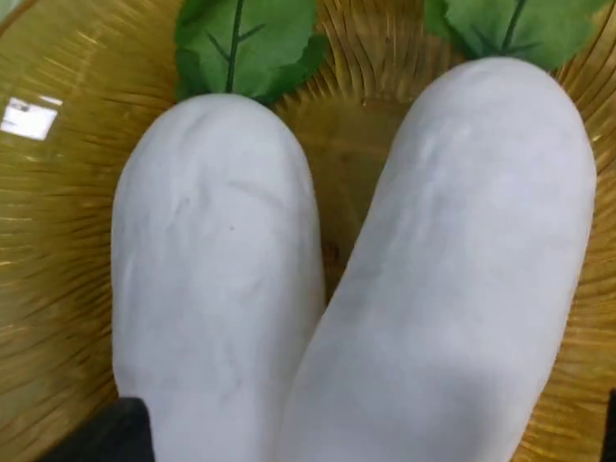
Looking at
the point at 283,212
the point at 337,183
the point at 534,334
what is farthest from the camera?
the point at 337,183

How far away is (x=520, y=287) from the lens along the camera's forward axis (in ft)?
0.524

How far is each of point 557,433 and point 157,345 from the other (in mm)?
101

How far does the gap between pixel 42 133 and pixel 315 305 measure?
0.387 feet

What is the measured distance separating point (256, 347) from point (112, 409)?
0.068 metres

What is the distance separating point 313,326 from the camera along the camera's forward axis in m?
0.185

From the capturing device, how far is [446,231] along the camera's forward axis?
0.526 feet

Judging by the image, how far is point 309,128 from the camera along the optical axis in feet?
0.787

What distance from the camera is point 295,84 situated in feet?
0.708

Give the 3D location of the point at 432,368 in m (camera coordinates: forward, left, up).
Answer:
(0.154, -0.026, -0.029)

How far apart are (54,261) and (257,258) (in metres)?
0.096

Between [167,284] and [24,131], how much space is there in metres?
0.098

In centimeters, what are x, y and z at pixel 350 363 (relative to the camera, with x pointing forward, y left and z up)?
(16.5, -0.9, -3.0)

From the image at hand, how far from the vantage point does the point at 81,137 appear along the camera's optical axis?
25.2 centimetres

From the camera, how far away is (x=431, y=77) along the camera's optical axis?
0.229 m

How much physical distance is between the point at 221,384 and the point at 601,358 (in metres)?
0.096

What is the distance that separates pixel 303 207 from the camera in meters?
0.194

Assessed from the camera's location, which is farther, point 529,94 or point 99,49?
point 99,49

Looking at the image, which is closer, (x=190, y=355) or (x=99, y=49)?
(x=190, y=355)

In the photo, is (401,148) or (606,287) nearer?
(401,148)

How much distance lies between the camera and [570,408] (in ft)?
0.607

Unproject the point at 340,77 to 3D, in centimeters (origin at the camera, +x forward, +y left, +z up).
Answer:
(24.0, -1.0, 4.9)

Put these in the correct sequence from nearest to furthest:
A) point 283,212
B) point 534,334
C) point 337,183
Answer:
1. point 534,334
2. point 283,212
3. point 337,183
